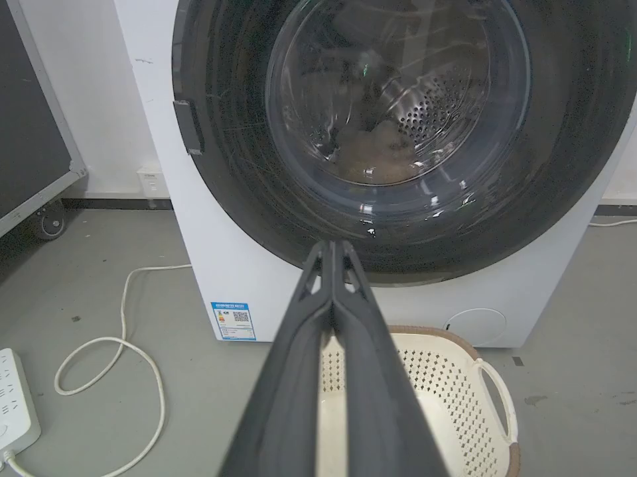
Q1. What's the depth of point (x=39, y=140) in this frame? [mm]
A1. Approx. 923 mm

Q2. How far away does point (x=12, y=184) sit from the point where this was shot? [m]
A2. Approx. 0.854 m

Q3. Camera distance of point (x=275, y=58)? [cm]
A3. Approx. 36.9 cm

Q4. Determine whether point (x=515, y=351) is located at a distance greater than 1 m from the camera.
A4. Nope

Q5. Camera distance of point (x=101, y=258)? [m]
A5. Approx. 0.968 m

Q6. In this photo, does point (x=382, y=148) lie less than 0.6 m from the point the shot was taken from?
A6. Yep

